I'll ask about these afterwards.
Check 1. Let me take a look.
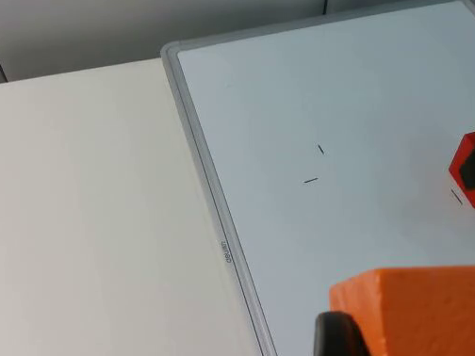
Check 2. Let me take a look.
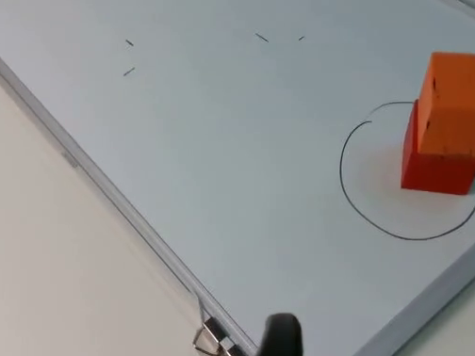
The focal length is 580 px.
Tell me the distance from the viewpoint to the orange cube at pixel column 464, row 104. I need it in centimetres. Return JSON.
{"result_cm": 36.6}

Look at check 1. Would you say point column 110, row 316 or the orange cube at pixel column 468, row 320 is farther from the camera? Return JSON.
{"result": "point column 110, row 316"}

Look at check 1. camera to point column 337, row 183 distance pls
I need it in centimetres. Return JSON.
{"result_cm": 53.4}

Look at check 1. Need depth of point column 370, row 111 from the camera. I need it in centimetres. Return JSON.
{"result_cm": 59.6}

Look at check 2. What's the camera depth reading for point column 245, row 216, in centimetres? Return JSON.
{"result_cm": 45.3}

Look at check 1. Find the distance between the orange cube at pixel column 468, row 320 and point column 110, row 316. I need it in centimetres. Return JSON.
{"result_cm": 39.7}

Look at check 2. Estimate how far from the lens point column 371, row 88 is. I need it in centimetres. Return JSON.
{"result_cm": 51.7}

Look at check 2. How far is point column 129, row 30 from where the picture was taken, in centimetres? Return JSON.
{"result_cm": 60.2}

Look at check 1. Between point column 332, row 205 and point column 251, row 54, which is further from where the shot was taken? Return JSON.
{"result": "point column 251, row 54"}

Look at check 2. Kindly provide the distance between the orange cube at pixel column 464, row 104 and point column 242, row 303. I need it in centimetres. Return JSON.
{"result_cm": 20.1}

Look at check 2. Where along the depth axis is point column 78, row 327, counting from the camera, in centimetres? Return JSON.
{"result_cm": 42.0}

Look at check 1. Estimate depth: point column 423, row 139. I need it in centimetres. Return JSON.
{"result_cm": 56.9}

